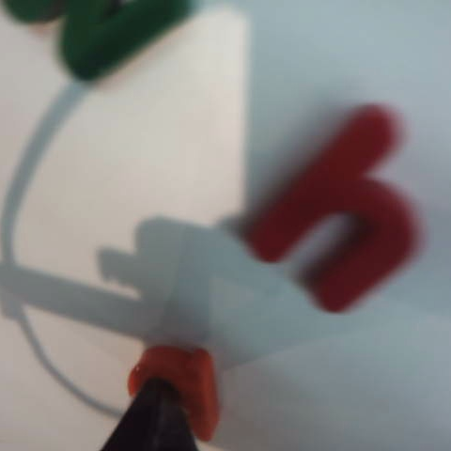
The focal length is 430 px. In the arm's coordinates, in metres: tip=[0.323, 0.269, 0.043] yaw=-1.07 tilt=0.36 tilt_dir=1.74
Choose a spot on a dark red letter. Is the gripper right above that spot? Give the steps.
Dark red letter: at (333, 196)
Where the gripper would land: (171, 369)
Gap right in the picture ≈ 0.030 m
Gap up in the picture ≈ 0.051 m
Picture right, in the arm's axes = (cos(yaw), sin(yaw)) = (cos(-1.07), sin(-1.07)) = (0.480, -0.877)
Picture up, in the arm's axes = (-sin(yaw), cos(yaw)) = (0.877, 0.480)
Move = gap right × picture right + gap up × picture up = 0.030 × (0.480, -0.877) + 0.051 × (0.877, 0.480) = (0.059, -0.002) m
Target = tip + move = (0.323, 0.269) + (0.059, -0.002) = (0.382, 0.267) m
Distance to move = √(0.059² + (-0.002)²) = 0.059 m
Lined up (within 0.02 m)? 0.059 ≥ 0.02, so no
